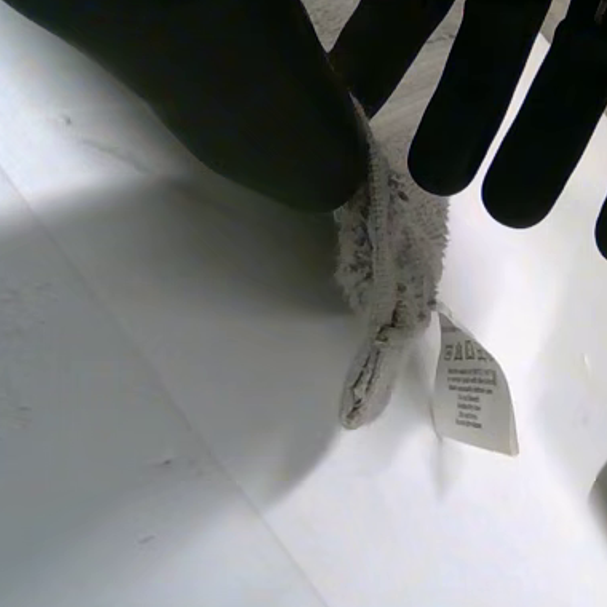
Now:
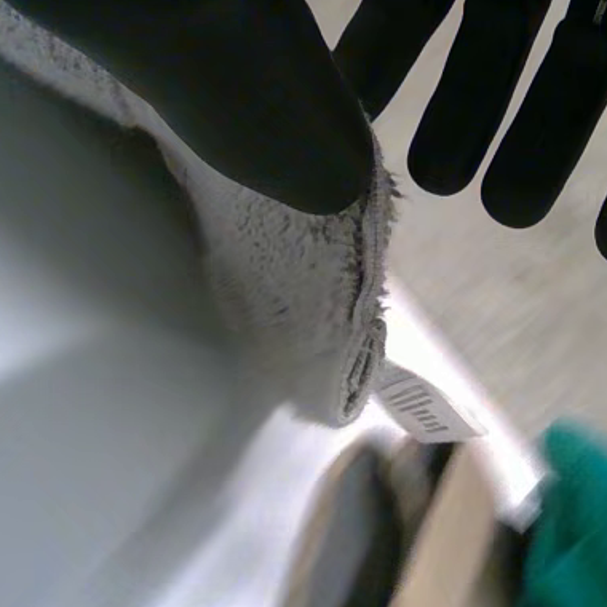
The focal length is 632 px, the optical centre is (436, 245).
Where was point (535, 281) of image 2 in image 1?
out of view
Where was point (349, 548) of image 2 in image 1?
out of view
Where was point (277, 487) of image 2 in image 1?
out of view
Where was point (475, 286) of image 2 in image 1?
out of view
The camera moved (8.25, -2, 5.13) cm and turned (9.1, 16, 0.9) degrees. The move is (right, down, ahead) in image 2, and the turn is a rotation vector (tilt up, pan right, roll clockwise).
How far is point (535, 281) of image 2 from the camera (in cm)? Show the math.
Same point in image 1: out of view, so can't triangulate
Estimated depth ≈ 57.3 cm
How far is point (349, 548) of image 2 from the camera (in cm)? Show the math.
Same point in image 1: out of view, so can't triangulate
Estimated depth ≈ 28.9 cm
